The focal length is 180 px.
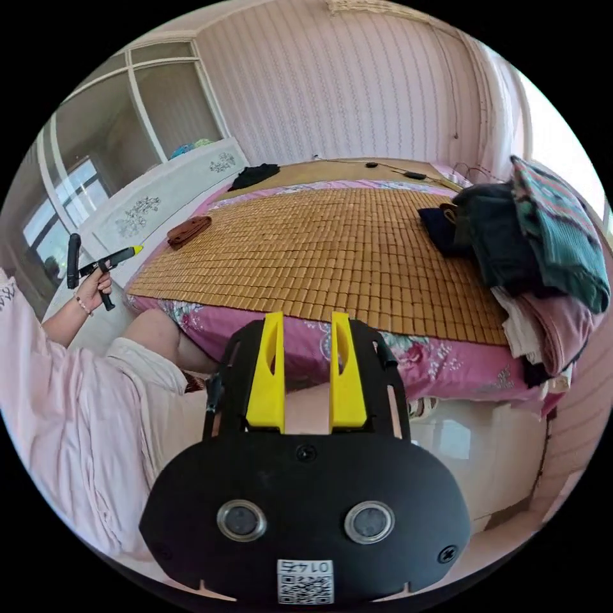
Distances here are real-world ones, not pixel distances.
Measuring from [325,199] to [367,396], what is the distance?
0.899 metres

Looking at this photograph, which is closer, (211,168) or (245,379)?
(245,379)

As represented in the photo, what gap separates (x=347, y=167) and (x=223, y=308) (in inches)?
55.60

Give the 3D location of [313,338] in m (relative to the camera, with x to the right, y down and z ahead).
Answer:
(0.014, 0.054, 0.376)

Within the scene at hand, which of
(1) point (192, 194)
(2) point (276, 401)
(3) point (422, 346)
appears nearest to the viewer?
(2) point (276, 401)

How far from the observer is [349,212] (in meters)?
0.637

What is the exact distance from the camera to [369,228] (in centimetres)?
54.6

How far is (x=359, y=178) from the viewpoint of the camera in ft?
2.967

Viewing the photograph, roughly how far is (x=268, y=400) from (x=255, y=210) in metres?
1.020

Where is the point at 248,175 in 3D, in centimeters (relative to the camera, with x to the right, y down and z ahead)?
(-56.6, -130.8, 136.2)

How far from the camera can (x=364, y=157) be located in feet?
4.378

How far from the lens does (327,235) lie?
563mm

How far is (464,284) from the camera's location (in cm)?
35.2

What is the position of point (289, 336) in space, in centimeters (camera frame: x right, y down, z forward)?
(-3.9, 5.4, 39.0)

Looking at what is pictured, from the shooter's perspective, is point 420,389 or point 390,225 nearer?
point 420,389

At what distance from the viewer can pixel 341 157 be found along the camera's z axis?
56.13 inches

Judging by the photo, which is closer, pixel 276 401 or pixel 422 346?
pixel 276 401

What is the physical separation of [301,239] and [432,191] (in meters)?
0.824

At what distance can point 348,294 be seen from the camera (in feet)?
1.338

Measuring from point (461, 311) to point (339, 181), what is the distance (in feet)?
3.245

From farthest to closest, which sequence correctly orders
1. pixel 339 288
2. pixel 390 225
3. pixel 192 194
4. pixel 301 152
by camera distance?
pixel 301 152
pixel 192 194
pixel 390 225
pixel 339 288

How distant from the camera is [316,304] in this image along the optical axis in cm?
40.7

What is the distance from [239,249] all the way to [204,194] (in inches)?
48.68
